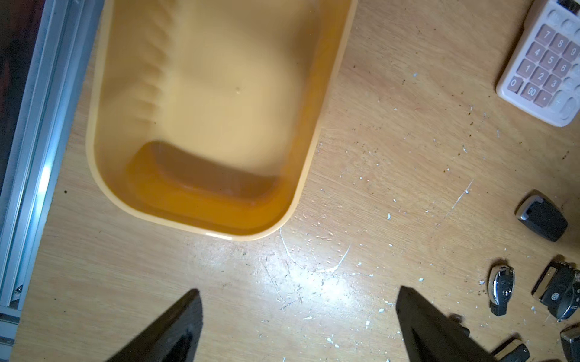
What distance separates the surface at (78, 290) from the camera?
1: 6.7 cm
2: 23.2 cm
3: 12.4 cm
2
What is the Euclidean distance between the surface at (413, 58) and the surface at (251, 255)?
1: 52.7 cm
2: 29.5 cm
2
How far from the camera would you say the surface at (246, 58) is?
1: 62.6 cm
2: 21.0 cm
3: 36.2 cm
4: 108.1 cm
2
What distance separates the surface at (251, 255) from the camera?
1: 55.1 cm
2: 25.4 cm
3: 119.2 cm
2
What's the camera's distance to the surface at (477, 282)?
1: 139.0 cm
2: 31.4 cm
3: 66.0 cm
2
